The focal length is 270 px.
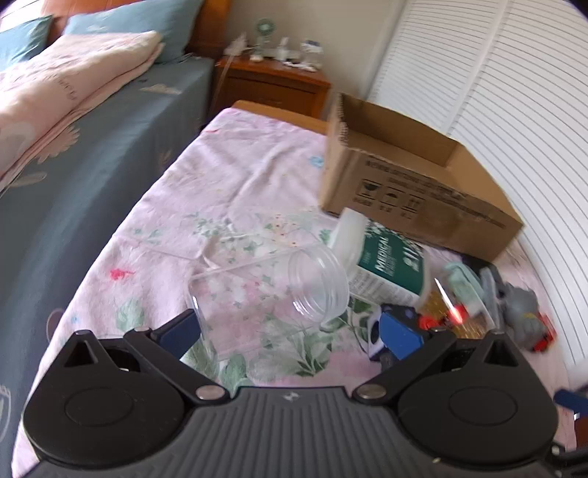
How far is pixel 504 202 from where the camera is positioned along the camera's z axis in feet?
0.93

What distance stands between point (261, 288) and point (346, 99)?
35.2 centimetres

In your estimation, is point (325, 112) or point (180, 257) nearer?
point (180, 257)

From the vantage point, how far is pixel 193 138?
87.4cm

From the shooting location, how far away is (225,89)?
37.33 inches

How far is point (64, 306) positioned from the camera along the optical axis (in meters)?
0.23

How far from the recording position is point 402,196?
245mm

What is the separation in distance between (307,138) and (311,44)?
0.94 m

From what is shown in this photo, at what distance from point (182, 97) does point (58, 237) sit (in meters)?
0.56

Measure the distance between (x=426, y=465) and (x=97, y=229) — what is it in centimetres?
42.8

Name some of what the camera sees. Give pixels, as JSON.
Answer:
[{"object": "clear empty jar", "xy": [272, 302]}]

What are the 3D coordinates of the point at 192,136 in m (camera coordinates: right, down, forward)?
(-0.344, -0.388, 0.856)

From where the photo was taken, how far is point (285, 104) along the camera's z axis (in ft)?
3.37

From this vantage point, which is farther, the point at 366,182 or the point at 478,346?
the point at 366,182

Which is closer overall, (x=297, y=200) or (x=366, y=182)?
(x=366, y=182)

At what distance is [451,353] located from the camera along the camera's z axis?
0.254 feet

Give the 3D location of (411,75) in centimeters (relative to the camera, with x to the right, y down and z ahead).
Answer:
(52.2, -74.5, 93.5)

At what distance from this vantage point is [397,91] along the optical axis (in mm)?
1058
